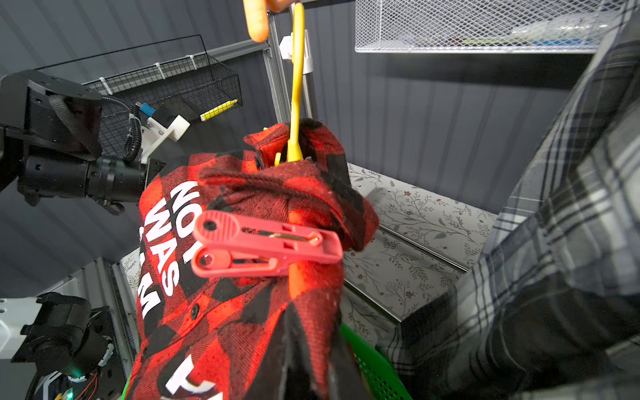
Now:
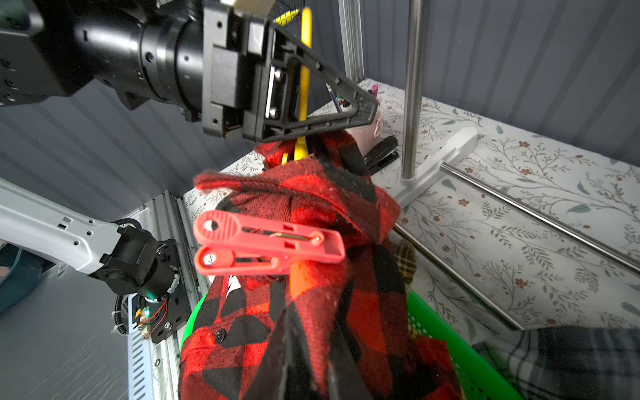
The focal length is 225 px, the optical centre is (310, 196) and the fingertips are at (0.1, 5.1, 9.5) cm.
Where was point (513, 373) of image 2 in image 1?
[390, 358]
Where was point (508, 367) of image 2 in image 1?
[388, 354]
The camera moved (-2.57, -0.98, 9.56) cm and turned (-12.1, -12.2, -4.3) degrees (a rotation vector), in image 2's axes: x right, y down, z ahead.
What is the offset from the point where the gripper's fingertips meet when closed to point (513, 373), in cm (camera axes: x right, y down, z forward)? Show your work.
Match in image 1: (390, 358)
Lens distortion: small
Without the rotation = (390, 358) rotated by (12.1, 12.2, 4.3) degrees = (424, 312)
Shift in x = 424 - 513 = -89 px
Pixels from centre = 424 - 310 = 114 px
Depth = (focal length * move right - pixels from centre * move ahead) / shift = (225 * (-2.57) - 114 * 9.56) / (-89) = (-578.25 - 1089.84) / (-89) = -1668.09 / (-89) = 18.7 cm
Right of the camera: about 17.0 cm
Down from the camera: about 13.7 cm
From the fingertips = (right, down, depth) - fingertips = (17.0, 13.7, 18.7) - (0.1, 5.1, 9.5) = (16.9, 8.6, 9.2) cm
Between the fingers? no
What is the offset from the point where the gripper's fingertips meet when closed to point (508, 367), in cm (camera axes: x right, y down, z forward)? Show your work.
Match in image 1: (388, 354)
Lens distortion: small
Without the rotation = (388, 354) rotated by (12.1, 12.2, 4.3) degrees = (423, 308)
Shift in x = 423 - 508 = -85 px
Pixels from centre = 423 - 310 = 113 px
Depth = (focal length * move right - pixels from centre * move ahead) / shift = (225 * (-2.57) - 113 * 9.56) / (-85) = (-578.25 - 1080.28) / (-85) = -1658.53 / (-85) = 19.5 cm
Right of the camera: about 17.3 cm
Down from the camera: about 13.9 cm
From the fingertips = (right, down, depth) - fingertips = (17.3, 13.9, 19.5) - (0.1, 5.1, 9.5) = (17.2, 8.8, 10.0) cm
Between the fingers? no
